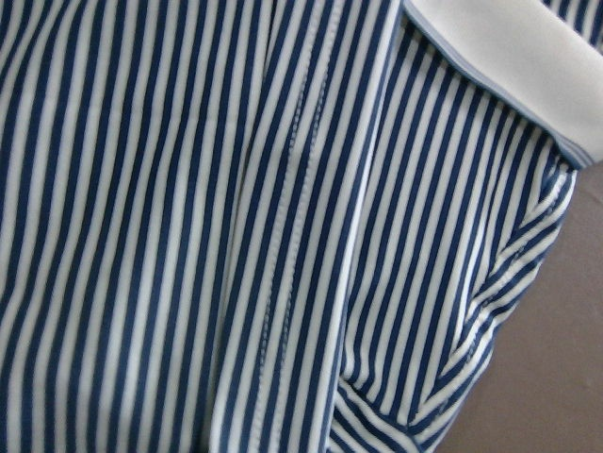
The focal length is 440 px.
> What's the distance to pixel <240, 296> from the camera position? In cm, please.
13.7cm
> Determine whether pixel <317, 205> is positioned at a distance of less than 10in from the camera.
yes
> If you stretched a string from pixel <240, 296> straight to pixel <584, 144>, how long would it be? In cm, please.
13.2cm
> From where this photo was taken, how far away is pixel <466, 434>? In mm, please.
160mm
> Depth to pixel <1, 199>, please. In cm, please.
13.2cm
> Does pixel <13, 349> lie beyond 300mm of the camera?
no
